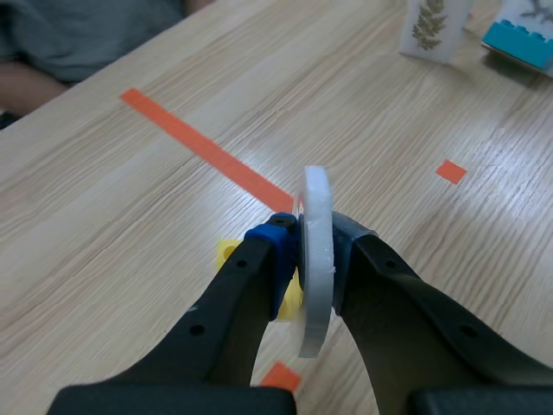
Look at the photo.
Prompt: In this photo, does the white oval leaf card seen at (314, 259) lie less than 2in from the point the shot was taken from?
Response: No

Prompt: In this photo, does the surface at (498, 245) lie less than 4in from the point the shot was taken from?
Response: No

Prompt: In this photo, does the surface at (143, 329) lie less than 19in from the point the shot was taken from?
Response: Yes

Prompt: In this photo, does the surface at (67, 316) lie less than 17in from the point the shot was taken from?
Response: Yes

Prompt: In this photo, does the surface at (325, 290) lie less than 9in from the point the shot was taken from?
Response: Yes

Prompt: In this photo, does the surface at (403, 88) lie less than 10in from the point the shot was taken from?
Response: No

